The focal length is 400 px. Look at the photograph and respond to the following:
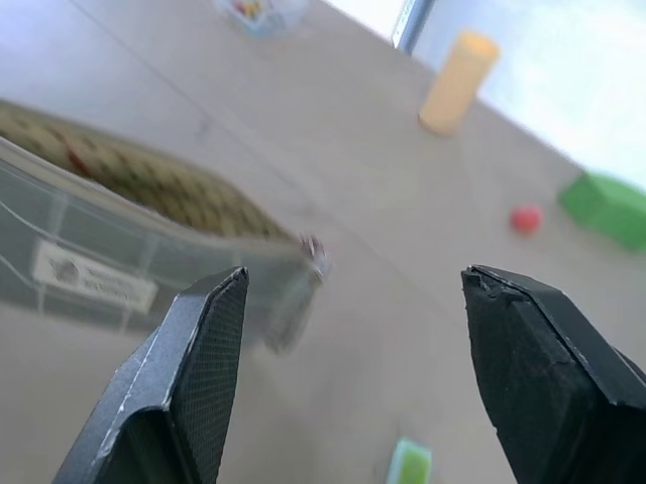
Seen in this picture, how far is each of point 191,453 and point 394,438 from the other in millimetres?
211

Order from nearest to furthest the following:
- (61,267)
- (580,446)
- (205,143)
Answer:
1. (580,446)
2. (61,267)
3. (205,143)

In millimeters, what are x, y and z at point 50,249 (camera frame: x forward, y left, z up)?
(156, 105, -3)

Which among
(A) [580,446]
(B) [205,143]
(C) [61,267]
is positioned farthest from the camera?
(B) [205,143]

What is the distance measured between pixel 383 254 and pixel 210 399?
319 mm

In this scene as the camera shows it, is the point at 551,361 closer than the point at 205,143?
Yes

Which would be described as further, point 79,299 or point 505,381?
point 79,299

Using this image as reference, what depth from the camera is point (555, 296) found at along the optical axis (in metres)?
0.074

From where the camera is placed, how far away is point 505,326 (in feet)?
0.255

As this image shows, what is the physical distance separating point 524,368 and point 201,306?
59 millimetres

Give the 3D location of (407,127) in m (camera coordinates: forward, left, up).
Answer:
(0.536, -0.119, 0.153)

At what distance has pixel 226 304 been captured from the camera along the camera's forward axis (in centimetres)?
8.4

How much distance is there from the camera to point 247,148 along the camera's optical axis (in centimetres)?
42.8

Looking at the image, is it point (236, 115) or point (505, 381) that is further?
point (236, 115)

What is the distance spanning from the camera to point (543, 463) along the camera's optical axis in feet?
0.214

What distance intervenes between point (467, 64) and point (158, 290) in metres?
0.458

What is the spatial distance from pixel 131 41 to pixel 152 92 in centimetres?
10.7

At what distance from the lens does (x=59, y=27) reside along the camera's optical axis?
0.477m

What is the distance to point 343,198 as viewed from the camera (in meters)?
0.417

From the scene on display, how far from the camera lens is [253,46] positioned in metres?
0.557

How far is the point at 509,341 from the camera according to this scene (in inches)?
2.97

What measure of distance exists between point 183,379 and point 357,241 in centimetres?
32.7

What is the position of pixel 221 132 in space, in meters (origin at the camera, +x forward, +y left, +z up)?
(0.433, 0.105, 0.118)
